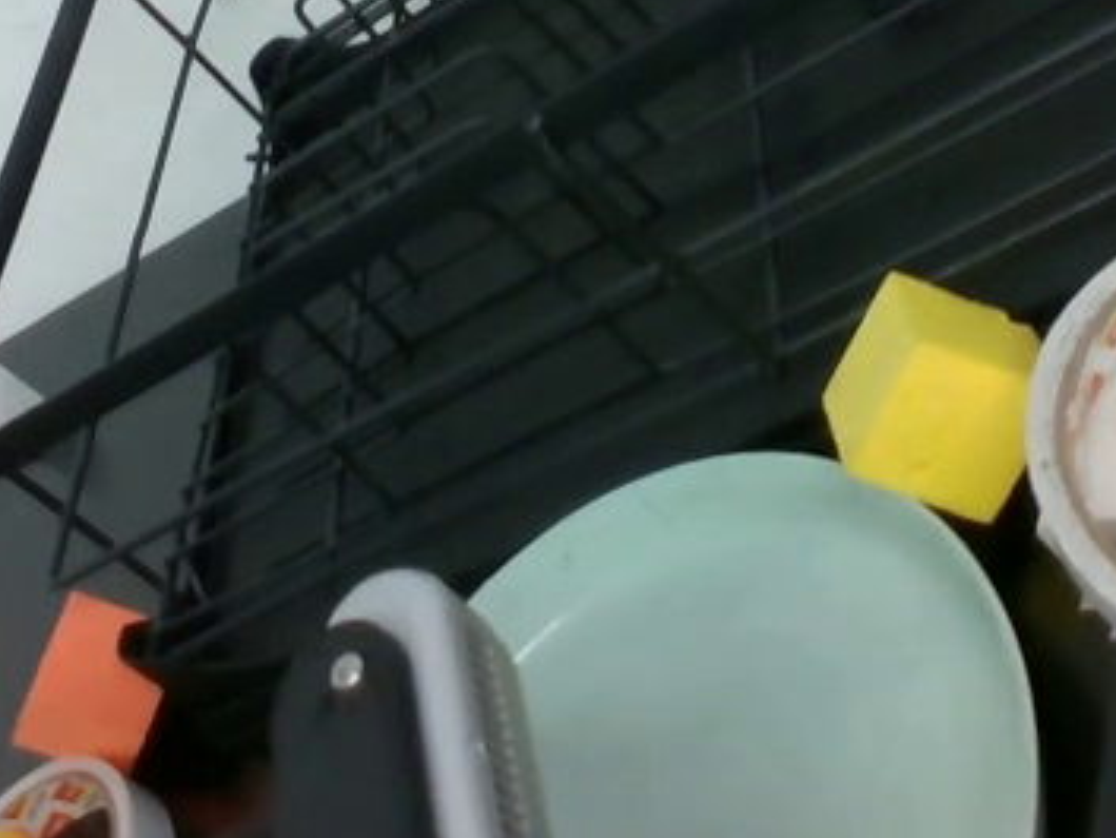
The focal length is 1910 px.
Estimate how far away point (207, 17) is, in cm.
79.7
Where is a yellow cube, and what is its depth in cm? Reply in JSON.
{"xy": [924, 400], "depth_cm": 43.1}
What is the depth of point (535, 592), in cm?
49.8
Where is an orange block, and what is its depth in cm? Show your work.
Pixel: (90, 706)
Endpoints: (72, 757), (126, 612)
Span in pixels = sqrt((126 - 72)^2 + (757 - 612)^2) = 155 px
Actual span: about 4.4 cm
Distance = focal length * actual span / span in pixels = 1910 * 4.4 / 155 = 54.2 cm
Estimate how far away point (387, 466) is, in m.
0.589
